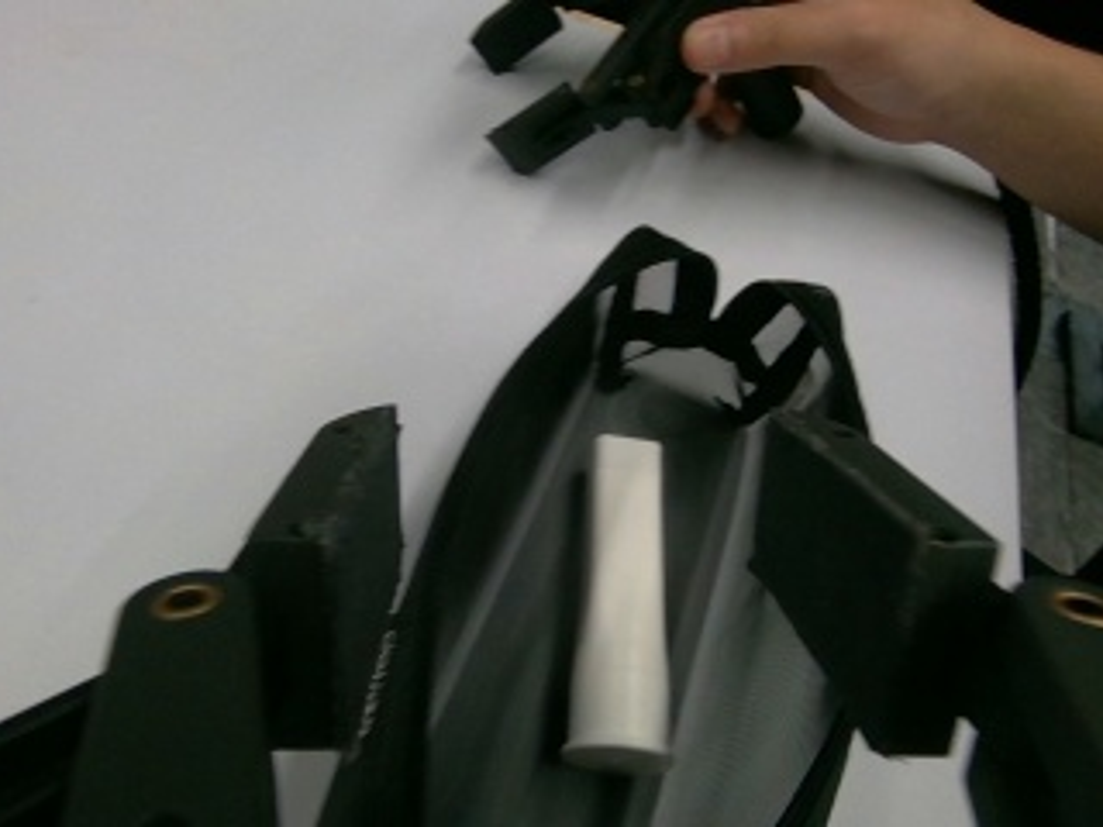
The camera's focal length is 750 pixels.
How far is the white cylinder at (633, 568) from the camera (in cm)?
20.2
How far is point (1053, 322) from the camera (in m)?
1.414
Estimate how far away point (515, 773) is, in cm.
18.4
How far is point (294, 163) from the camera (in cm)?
30.6
